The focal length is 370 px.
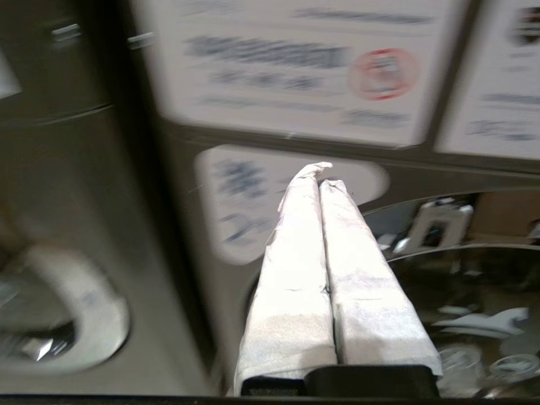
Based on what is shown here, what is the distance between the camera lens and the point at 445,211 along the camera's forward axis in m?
0.343

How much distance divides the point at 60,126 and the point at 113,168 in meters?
0.063

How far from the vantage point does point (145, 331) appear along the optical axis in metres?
0.576

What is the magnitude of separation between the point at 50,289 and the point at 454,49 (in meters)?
0.552

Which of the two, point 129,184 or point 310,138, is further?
point 129,184

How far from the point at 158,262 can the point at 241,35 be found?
313mm

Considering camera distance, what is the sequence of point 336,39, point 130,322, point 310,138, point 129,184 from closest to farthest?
point 336,39, point 310,138, point 129,184, point 130,322

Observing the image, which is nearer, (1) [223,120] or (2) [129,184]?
(1) [223,120]

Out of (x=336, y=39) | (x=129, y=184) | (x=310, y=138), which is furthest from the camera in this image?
(x=129, y=184)

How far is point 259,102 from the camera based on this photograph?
0.960ft

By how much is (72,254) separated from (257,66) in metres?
0.340

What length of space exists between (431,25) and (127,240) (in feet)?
1.259

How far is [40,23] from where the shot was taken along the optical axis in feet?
0.908

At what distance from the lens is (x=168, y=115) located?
313 mm

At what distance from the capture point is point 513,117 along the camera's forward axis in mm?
277

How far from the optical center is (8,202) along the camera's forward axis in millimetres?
397

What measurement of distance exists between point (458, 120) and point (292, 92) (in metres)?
0.133

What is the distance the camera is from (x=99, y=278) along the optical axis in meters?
0.491

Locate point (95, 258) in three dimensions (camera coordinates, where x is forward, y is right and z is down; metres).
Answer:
(0.463, -0.218, 0.070)

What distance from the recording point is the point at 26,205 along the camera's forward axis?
0.399m

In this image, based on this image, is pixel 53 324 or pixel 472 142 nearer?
pixel 472 142

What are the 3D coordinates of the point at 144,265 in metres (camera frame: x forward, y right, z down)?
(0.475, -0.161, 0.080)

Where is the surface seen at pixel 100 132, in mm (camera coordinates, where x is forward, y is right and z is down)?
(349, -159, -65)
